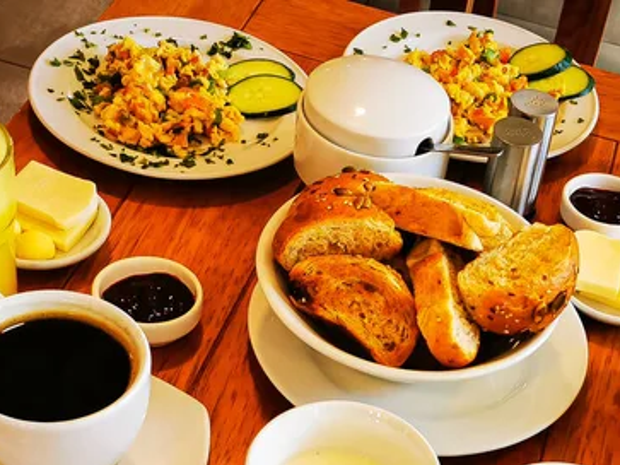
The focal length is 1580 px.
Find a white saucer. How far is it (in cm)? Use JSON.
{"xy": [446, 402], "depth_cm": 88.8}
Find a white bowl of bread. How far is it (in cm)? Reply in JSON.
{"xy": [414, 277], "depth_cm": 87.7}
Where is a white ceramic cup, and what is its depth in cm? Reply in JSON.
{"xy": [62, 438], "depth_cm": 76.1}
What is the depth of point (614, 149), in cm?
111.1
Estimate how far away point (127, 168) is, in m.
1.002
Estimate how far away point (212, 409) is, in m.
0.884
